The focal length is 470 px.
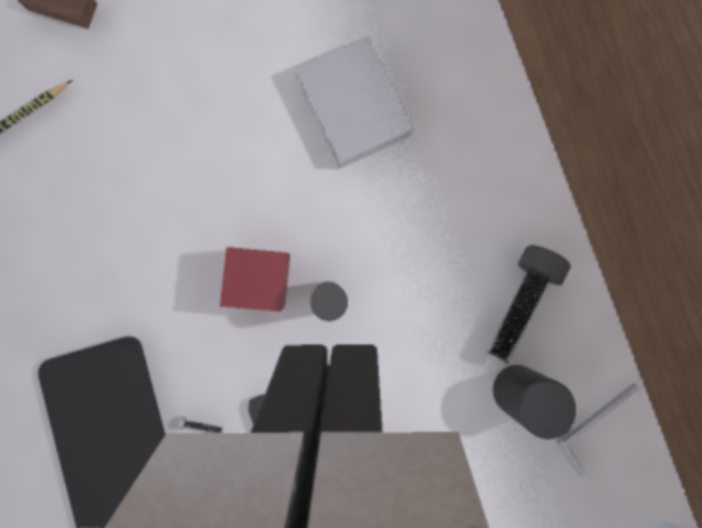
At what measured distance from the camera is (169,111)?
15.04 inches

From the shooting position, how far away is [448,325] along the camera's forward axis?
39.2cm

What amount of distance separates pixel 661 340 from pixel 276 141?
765 millimetres

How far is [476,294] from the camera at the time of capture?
1.292 ft

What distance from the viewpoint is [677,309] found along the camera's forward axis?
73.4cm

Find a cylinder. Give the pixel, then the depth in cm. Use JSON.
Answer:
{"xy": [329, 301], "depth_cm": 31.7}

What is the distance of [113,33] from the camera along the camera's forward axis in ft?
1.247

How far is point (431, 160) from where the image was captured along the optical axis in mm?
393

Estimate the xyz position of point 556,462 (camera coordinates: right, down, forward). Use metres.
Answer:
(0.172, 0.164, 0.395)

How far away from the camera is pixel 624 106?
2.231 ft

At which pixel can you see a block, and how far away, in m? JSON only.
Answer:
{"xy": [255, 279], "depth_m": 0.341}

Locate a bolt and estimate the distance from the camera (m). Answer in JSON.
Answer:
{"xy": [197, 426], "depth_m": 0.373}

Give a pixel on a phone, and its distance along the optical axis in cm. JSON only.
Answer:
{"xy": [101, 423], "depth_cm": 36.8}

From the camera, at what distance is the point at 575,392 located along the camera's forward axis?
397mm

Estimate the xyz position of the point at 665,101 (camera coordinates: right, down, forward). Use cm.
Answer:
(42.4, -21.9, 60.5)

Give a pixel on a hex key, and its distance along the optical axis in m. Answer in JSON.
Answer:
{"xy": [588, 424], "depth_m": 0.391}

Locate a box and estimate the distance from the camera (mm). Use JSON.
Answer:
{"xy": [353, 101], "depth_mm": 367}
